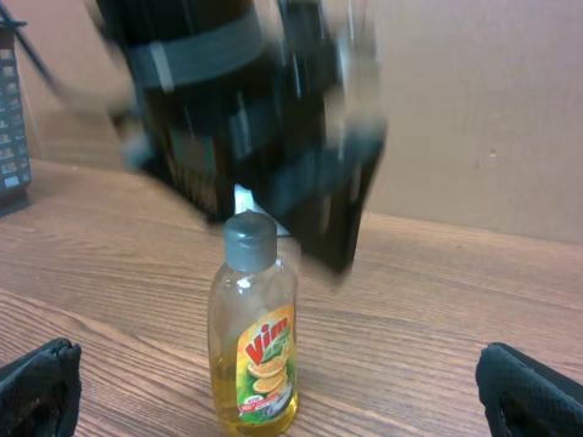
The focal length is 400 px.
the spot at (323, 339) vs the spot at (152, 281), which is further away
the spot at (152, 281)
please estimate depth for the spot at (17, 344)
(in metres) Round it.
~0.36 m
Please compare the spot at (564, 318) and the spot at (191, 222) and say which is nearer to the camera.
the spot at (564, 318)
What depth would a depth sensor at the camera report for the spot at (372, 213) (metres)? Round it.
~0.64 m
Need depth of the spot at (556, 151) from the camera. (in metres) Round it.
~0.51 m
